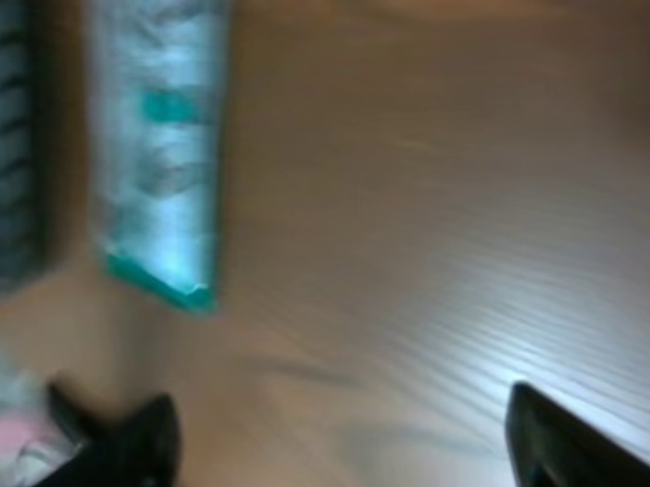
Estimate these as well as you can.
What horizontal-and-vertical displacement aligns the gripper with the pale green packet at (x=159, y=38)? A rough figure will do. left 12 cm, up 8 cm
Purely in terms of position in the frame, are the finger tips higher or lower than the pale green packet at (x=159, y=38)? lower
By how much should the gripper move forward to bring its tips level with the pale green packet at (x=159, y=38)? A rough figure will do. approximately 27 cm
